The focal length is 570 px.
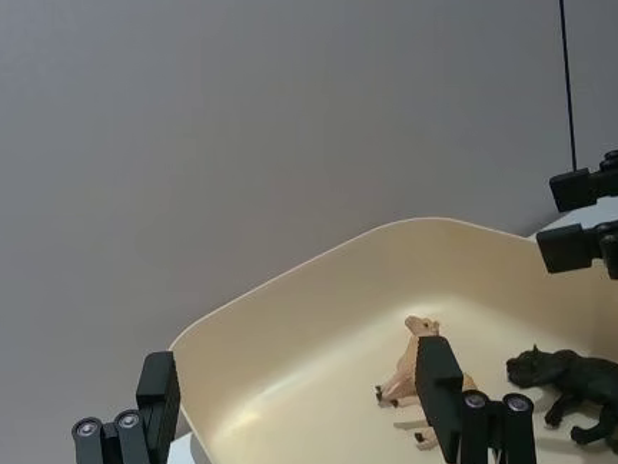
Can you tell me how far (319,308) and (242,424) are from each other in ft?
0.35

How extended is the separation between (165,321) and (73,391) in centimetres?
7.6

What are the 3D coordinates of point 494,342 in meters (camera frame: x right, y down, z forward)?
(0.134, 0.081, 0.416)

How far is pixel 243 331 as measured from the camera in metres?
0.41

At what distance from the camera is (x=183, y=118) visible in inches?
14.31

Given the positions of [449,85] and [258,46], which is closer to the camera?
[258,46]

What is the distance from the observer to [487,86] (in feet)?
1.60

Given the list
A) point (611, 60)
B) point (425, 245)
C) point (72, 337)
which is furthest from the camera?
point (611, 60)

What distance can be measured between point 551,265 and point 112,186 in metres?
0.25

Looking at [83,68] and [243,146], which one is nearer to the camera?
[83,68]

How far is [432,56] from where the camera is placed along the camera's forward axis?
1.486 ft

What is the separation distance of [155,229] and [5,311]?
105 millimetres

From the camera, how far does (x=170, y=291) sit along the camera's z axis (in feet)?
1.27

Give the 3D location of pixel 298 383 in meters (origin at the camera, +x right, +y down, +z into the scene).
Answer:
(-0.008, 0.115, 0.426)

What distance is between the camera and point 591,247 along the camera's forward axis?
233 millimetres

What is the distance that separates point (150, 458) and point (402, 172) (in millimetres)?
357

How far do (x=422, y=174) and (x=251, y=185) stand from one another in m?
0.16

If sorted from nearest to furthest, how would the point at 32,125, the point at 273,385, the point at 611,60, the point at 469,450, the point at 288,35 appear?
the point at 469,450
the point at 32,125
the point at 288,35
the point at 273,385
the point at 611,60

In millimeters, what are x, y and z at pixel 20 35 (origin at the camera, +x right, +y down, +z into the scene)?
(-161, -110, 305)

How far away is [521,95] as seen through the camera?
51.0cm

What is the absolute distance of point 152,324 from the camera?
38.5cm

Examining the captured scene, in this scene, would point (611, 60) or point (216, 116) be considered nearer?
point (216, 116)

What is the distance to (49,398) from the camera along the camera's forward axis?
0.36m
